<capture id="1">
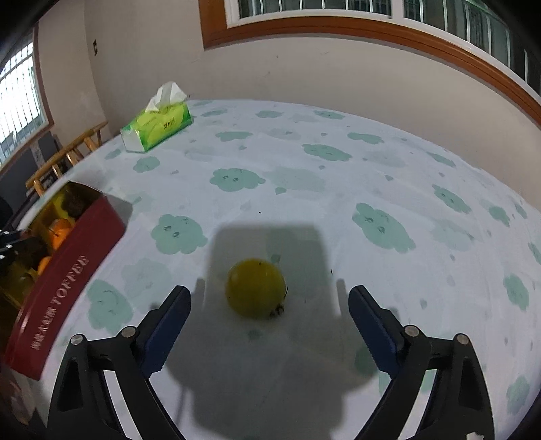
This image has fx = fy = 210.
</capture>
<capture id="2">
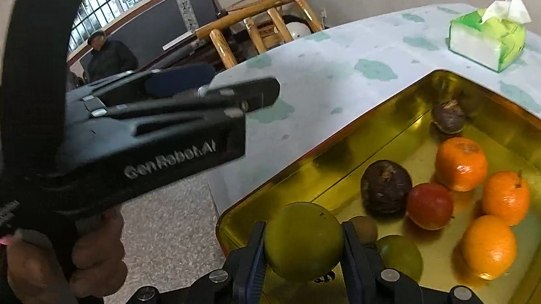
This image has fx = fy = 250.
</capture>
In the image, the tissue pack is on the right.
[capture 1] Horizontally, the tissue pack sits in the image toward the left.
